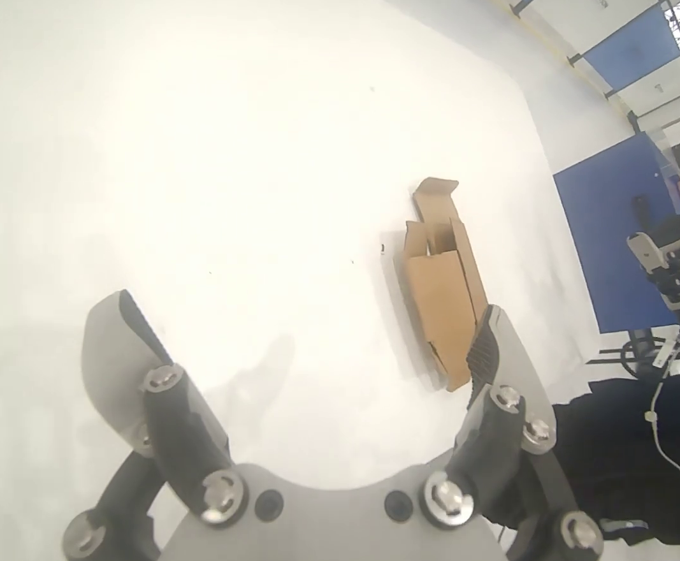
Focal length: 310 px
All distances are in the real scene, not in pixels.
measured distance the point at 624,155 to the point at 201,329:
89.5 centimetres.
camera-to-point at 96,82 distance:
21.0 centimetres.
measured depth of the point at 201,329:
20.2 centimetres.
estimated depth of the point at 600,264:
66.9 centimetres.
the point at 273,41 z distance from camera:
31.2 centimetres.
